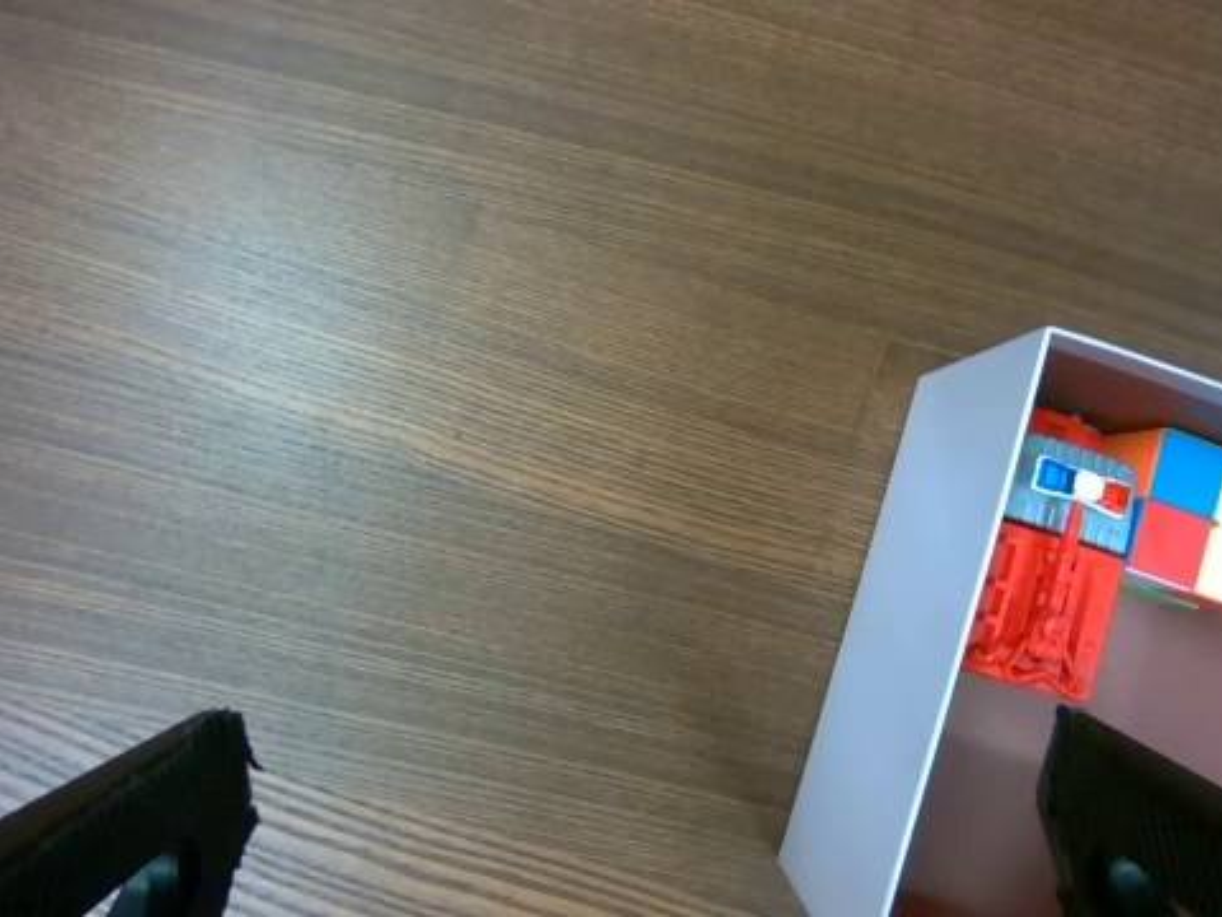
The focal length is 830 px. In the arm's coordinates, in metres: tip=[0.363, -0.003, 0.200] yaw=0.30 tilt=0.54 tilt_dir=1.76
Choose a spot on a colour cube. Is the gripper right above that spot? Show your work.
Colour cube: pixel (1213, 497)
Going straight down, the gripper lands at: (609, 600)
Offset right in the picture ≈ 0.197 m
Offset up in the picture ≈ 0.037 m
Picture right, in the arm's axes = (cos(yaw), sin(yaw)) = (cos(0.30), sin(0.30)) = (0.955, 0.296)
Picture up, in the arm's axes = (-sin(yaw), cos(yaw)) = (-0.296, 0.955)
Move = offset right · picture right + offset up · picture up = 0.197 · (0.955, 0.296) + 0.037 · (-0.296, 0.955) = (0.177, 0.094) m
New position = tip + move = (0.363, -0.003) + (0.177, 0.094) = (0.540, 0.091) m
Length of the move = √(0.177² + 0.094²) = 0.200 m
Lined up (within 0.02 m)? 0.200 ≥ 0.02, so no
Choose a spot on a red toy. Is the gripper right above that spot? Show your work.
Red toy: pixel (1042, 622)
Going straight down, the gripper lands at: (609, 600)
Offset right in the picture ≈ 0.128 m
Offset up in the picture ≈ -0.001 m
Picture right, in the arm's axes = (cos(yaw), sin(yaw)) = (cos(0.30), sin(0.30)) = (0.955, 0.296)
Picture up, in the arm's axes = (-sin(yaw), cos(yaw)) = (-0.296, 0.955)
Move = offset right · picture right + offset up · picture up = 0.128 · (0.955, 0.296) + (-0.001) · (-0.296, 0.955) = (0.123, 0.037) m
New position = tip + move = (0.363, -0.003) + (0.123, 0.037) = (0.486, 0.034) m
Length of the move = √(0.123² + 0.037²) = 0.128 m
Lined up (within 0.02 m)? 0.128 ≥ 0.02, so no
